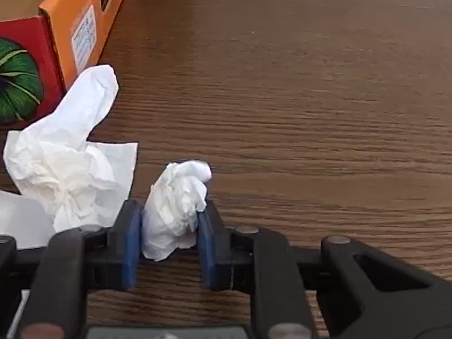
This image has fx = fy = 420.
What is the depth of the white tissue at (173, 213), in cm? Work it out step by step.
Real size ~ 3.4 cm
Opposite edges: (164, 258), (184, 162)
Size in pixels = sqrt((184 - 164)**2 + (258 - 162)**2) = 98 px
Distance = focal length * real size / size in pixels = 420 * 3.4 / 98 = 14.6 cm
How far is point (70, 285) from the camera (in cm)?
7.0
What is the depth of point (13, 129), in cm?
22.9
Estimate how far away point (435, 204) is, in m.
0.167
